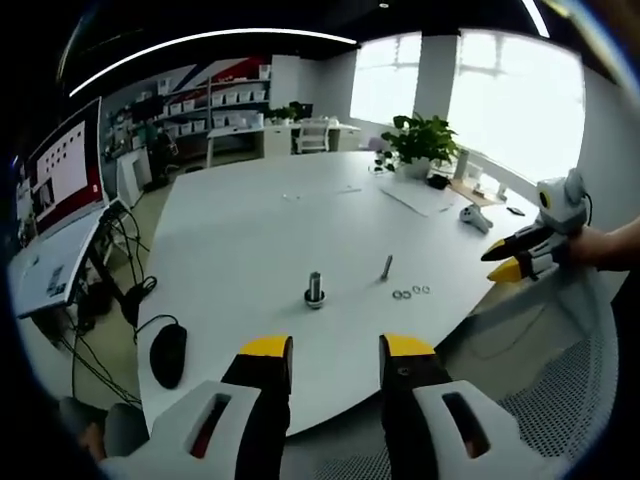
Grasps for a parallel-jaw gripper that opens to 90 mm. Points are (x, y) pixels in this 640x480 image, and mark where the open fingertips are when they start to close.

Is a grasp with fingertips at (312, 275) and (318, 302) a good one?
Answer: Yes

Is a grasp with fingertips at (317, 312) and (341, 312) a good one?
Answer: No

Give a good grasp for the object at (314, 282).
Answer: [[298, 290], [331, 288]]

